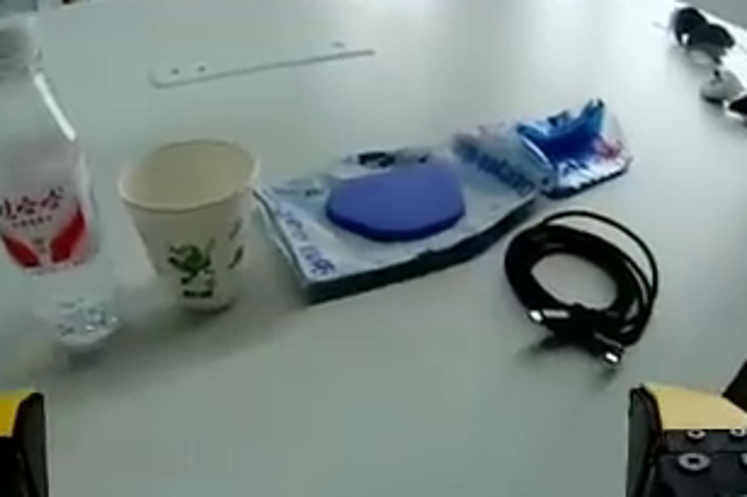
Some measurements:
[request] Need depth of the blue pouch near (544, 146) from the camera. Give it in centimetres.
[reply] 41.8
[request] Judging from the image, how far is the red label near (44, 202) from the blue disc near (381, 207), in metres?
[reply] 0.227
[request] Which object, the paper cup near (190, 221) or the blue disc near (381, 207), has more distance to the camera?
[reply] blue disc
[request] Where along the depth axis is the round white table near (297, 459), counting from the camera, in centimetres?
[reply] 21.0
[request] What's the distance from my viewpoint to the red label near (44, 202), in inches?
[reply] 8.1
